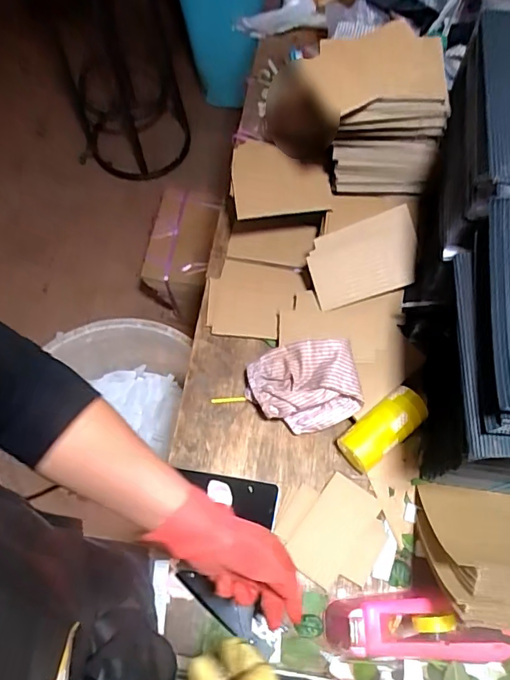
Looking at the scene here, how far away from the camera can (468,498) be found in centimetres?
59.3

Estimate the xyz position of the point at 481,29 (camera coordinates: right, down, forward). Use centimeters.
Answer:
(23.4, -30.8, 53.5)

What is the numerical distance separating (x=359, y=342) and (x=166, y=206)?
1.073 m

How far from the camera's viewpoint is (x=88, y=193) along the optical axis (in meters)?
2.106

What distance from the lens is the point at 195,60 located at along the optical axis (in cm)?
206.6

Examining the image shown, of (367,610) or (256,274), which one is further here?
(256,274)

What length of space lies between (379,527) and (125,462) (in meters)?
0.357

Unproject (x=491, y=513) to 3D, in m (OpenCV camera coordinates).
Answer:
(0.302, 0.222, 0.558)

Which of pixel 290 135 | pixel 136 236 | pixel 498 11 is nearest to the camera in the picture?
pixel 498 11

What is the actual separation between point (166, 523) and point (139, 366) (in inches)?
39.96

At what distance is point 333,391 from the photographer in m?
0.625

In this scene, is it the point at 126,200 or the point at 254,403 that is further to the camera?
the point at 126,200

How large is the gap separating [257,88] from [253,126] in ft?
0.389

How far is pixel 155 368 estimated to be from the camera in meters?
1.414

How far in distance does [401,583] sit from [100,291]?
62.49 inches

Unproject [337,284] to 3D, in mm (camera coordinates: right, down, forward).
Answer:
(125, -75, 725)

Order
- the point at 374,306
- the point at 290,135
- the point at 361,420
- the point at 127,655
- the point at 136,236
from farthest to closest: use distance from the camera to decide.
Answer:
the point at 136,236 > the point at 290,135 > the point at 374,306 > the point at 361,420 > the point at 127,655

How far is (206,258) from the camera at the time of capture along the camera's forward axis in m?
1.497

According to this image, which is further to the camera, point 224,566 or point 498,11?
point 498,11

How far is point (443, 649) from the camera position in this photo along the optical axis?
0.466 m

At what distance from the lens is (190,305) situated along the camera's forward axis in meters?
1.514

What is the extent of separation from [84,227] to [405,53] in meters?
1.665

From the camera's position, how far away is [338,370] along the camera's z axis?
63.0 cm
